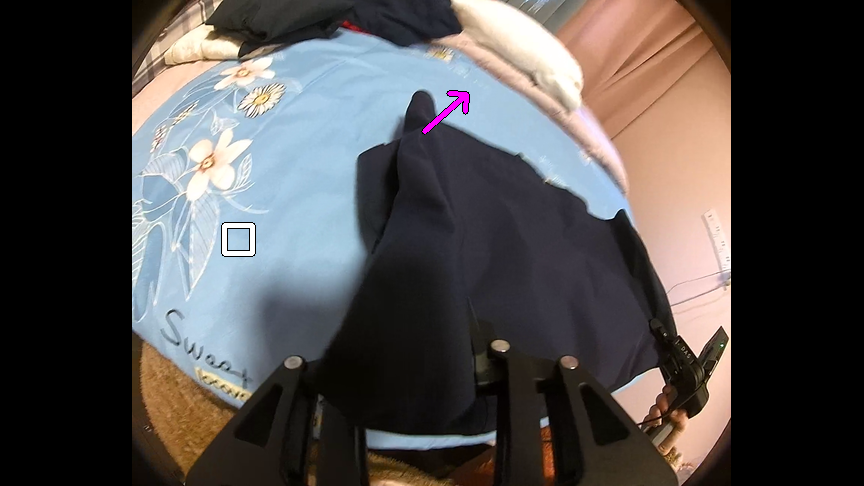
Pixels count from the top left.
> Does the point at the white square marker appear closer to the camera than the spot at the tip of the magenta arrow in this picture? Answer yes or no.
Yes.
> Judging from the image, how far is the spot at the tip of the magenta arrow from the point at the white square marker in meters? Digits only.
0.452
